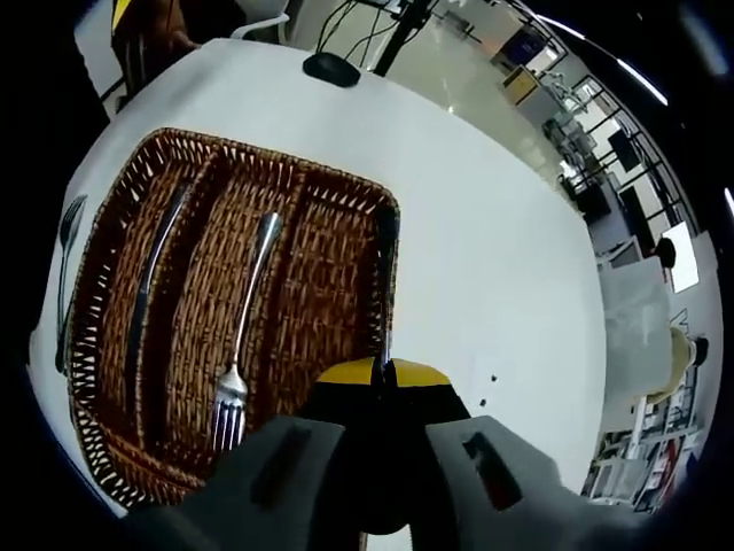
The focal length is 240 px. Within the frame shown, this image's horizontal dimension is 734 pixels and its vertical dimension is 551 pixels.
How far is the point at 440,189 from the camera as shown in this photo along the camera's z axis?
1.010 ft

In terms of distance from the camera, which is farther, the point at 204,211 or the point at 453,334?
the point at 453,334

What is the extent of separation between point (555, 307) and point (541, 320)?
0.068 metres

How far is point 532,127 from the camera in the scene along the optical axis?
331.7 centimetres

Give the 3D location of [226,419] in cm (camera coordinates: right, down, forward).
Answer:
(-11.5, 12.3, 12.4)

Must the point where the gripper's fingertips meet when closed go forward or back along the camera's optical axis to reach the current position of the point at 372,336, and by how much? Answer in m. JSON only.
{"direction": "forward", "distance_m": 0.065}

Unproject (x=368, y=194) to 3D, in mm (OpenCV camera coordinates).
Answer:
(-9, -55, 209)

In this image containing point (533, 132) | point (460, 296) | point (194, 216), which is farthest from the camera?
point (533, 132)

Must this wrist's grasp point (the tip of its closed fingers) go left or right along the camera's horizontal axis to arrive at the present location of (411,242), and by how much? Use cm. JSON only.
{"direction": "right", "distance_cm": 2.3}

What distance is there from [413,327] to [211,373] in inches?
7.19

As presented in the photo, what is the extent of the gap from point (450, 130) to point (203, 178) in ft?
1.295

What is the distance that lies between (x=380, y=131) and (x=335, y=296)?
0.769ft

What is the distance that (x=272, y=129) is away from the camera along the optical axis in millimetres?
237

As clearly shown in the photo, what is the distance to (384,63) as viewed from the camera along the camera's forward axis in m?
0.491

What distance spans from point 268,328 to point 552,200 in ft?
2.166

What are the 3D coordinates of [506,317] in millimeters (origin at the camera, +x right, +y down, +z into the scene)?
(166, 79, 280)

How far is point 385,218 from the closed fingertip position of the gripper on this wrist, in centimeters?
9.9

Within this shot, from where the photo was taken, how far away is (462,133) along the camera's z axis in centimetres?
40.2

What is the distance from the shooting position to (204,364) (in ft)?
0.444

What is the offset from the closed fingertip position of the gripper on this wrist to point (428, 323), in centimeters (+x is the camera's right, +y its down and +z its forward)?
(3.7, 1.0, 10.3)

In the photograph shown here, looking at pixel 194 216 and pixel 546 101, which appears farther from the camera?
pixel 546 101

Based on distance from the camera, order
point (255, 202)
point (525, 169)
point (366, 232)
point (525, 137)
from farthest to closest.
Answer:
point (525, 137) > point (525, 169) > point (366, 232) > point (255, 202)

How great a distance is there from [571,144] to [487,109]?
2448 millimetres

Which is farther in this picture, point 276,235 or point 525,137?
point 525,137

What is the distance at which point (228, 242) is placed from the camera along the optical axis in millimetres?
177

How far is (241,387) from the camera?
139 mm

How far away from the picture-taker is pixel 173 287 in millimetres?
139
